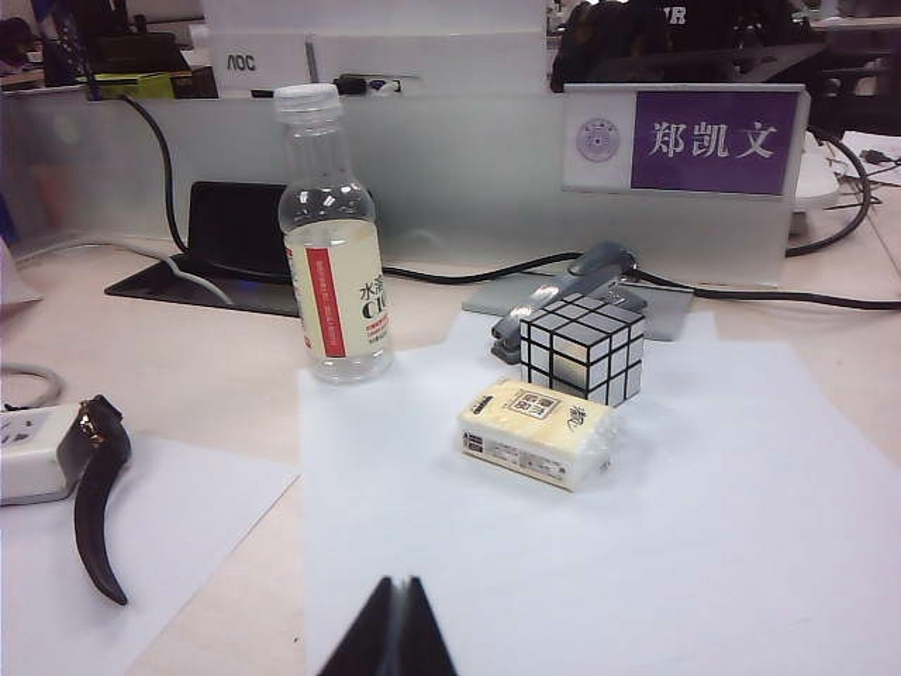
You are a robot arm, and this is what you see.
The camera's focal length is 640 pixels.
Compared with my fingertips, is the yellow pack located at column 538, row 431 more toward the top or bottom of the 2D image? Top.
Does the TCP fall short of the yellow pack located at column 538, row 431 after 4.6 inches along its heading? Yep.
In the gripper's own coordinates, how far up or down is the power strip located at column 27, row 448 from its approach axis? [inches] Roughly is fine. 6 down
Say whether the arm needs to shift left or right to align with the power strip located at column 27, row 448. left
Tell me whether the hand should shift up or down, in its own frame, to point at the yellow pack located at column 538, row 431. down
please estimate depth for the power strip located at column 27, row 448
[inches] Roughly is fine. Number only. 14
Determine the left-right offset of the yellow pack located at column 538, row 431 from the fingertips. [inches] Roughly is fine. 2 to the right
